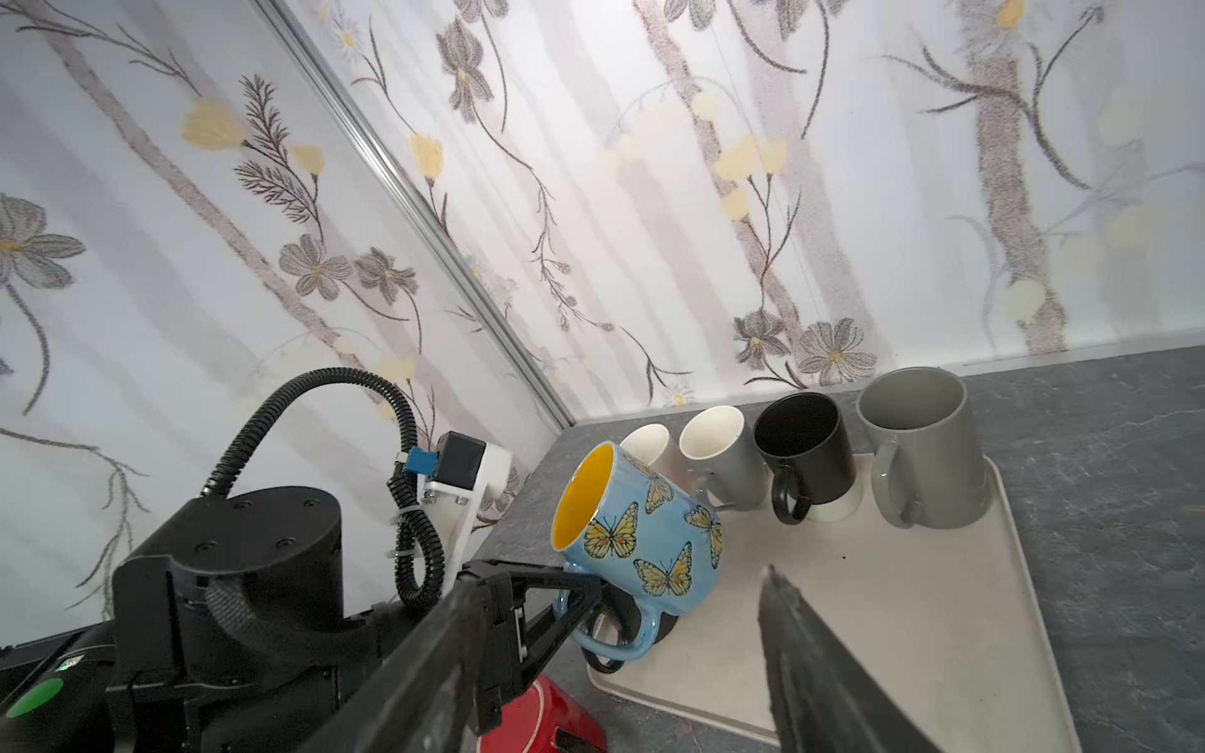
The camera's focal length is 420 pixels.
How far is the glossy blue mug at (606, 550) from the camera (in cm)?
30.8
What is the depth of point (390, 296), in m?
0.75
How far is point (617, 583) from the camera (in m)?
0.30
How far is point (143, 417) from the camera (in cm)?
52.4
